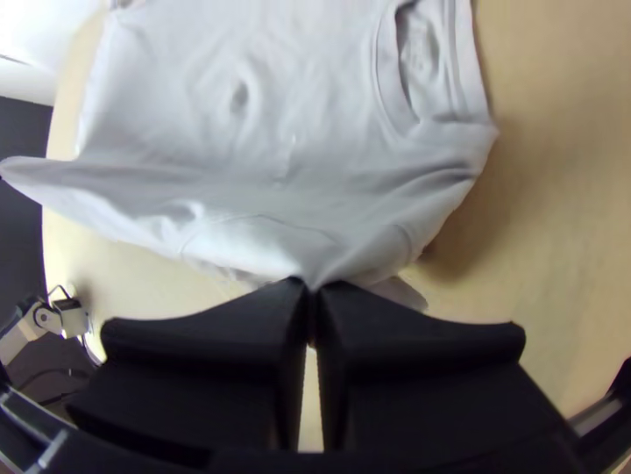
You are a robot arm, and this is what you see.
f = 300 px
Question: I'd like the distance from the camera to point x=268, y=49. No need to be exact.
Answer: About 25 cm from the camera.

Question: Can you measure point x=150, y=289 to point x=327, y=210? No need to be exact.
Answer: About 27 cm apart.

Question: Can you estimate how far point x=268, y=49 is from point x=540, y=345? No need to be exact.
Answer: The distance is about 37 cm.

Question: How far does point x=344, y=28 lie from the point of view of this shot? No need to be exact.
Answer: 22 cm, roughly.

